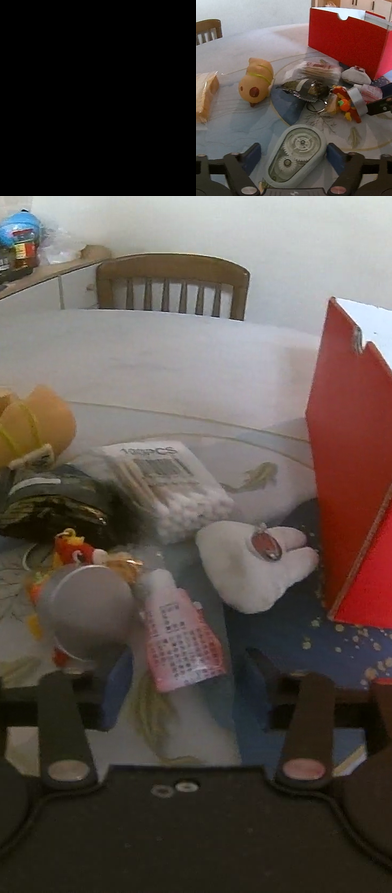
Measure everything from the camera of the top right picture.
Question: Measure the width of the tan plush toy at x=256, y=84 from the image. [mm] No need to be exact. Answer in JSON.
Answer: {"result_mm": 42}

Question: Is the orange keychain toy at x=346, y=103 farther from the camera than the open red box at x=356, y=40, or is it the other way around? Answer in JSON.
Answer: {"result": "open red box"}

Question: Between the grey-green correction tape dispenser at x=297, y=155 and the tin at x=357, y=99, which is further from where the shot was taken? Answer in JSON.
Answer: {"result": "tin"}

